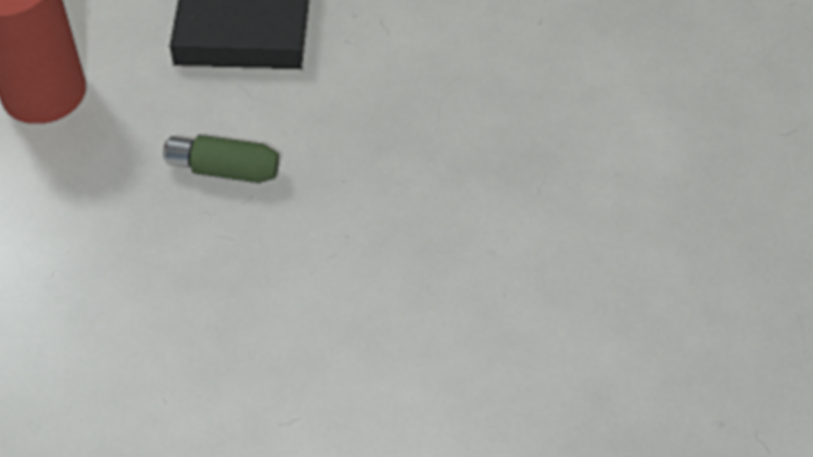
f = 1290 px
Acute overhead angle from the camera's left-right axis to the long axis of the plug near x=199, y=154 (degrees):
10
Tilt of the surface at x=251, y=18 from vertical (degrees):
90
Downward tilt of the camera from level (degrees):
56
